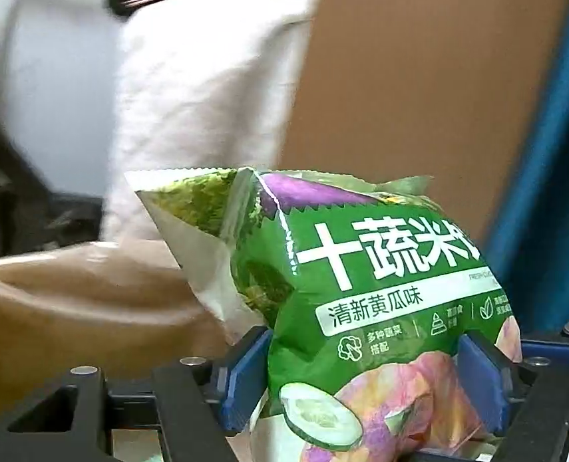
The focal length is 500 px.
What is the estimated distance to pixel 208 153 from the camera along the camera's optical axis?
0.758 meters

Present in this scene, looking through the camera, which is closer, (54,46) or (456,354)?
(456,354)

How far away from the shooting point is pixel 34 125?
1.218 meters

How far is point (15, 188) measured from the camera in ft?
3.279

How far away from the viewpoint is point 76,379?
0.091 metres

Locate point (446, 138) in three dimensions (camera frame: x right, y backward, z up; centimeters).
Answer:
(20.2, -60.2, 11.7)

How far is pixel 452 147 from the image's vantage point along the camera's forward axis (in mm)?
607

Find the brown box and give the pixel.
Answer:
[42, 310]

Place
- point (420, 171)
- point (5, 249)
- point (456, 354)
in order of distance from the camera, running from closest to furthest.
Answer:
point (456, 354)
point (420, 171)
point (5, 249)

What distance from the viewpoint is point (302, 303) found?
118mm

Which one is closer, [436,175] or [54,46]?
[436,175]

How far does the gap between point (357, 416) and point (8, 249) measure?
1.209 meters

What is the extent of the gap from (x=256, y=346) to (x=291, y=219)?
33 millimetres

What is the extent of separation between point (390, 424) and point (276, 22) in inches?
27.74

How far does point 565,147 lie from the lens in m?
0.558

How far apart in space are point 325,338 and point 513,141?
22.71 inches

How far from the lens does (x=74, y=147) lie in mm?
1232

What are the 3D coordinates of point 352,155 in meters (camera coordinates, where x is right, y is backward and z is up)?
(0.084, -0.620, 0.094)
